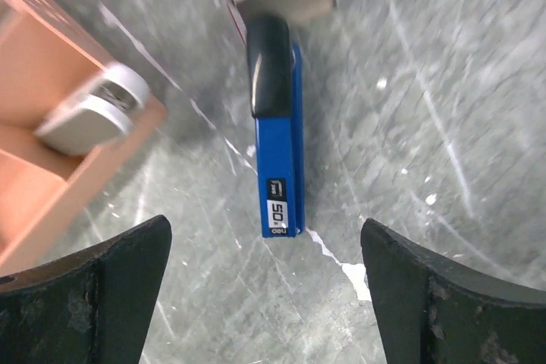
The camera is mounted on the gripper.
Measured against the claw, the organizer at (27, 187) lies left.
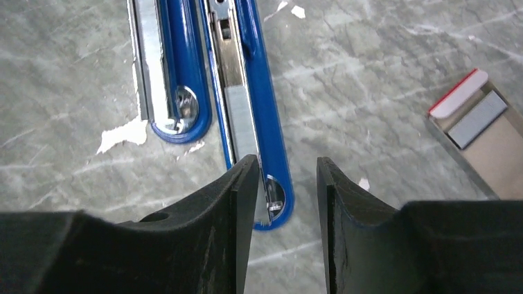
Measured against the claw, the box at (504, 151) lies right.
